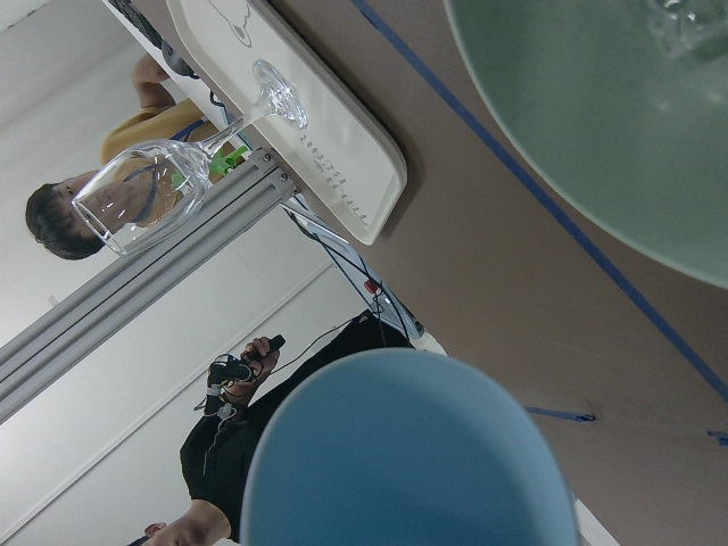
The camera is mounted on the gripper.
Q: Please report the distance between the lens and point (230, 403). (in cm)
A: 122.7
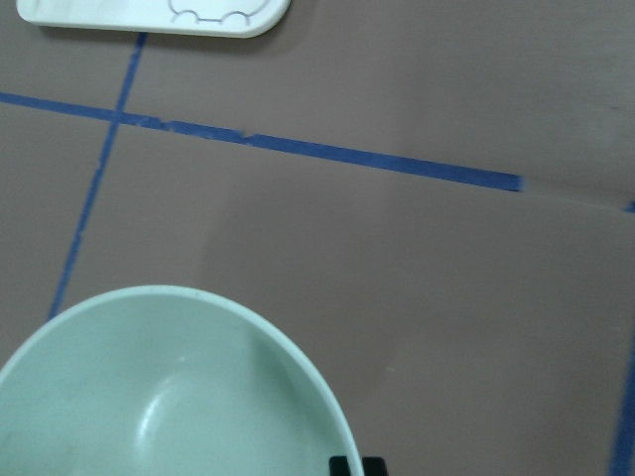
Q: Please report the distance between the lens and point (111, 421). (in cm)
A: 19.0
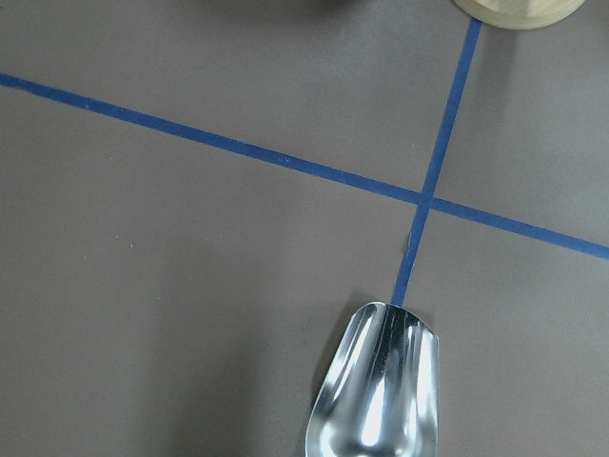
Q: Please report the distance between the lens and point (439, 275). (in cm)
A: 35.8
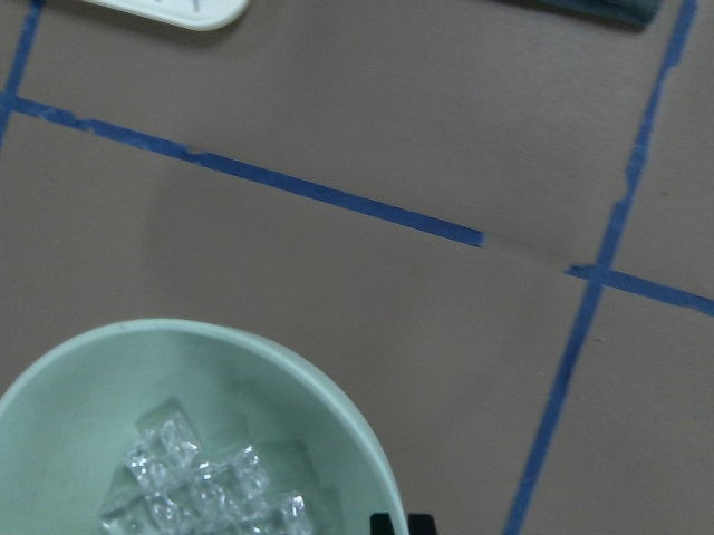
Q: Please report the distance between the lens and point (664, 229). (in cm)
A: 30.3
